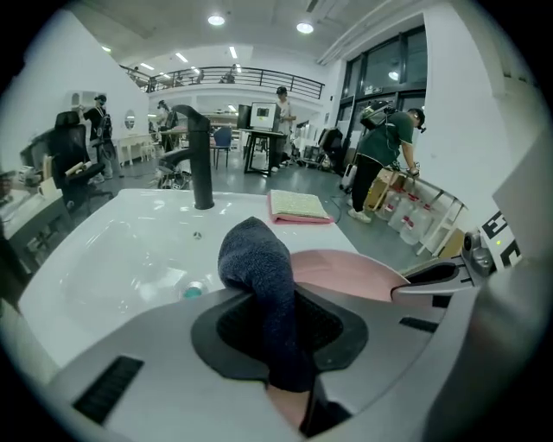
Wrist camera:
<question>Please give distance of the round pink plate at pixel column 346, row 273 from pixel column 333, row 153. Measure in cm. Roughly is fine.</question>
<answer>422cm</answer>
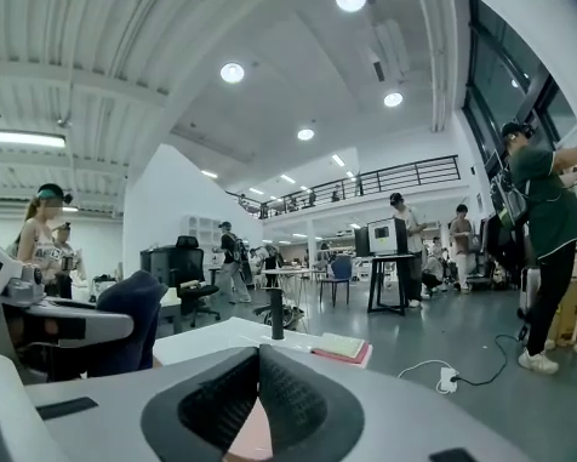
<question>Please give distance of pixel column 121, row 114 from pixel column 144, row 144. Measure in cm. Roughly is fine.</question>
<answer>49cm</answer>
